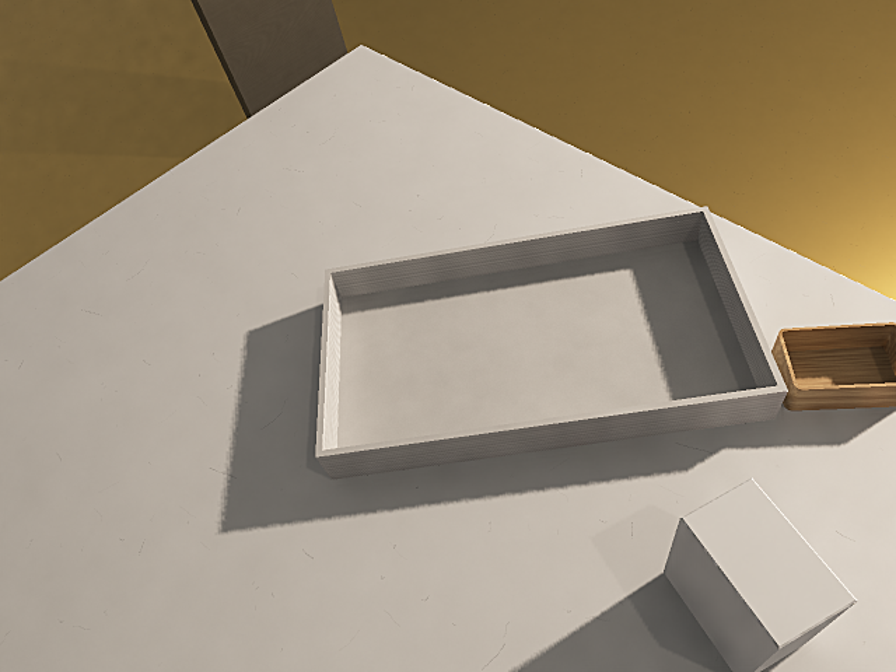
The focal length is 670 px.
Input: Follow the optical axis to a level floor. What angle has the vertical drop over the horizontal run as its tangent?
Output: 53 degrees
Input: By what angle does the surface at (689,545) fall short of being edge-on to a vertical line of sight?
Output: 0 degrees
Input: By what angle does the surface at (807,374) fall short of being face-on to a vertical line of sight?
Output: 0 degrees
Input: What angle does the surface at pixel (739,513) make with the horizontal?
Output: 0 degrees
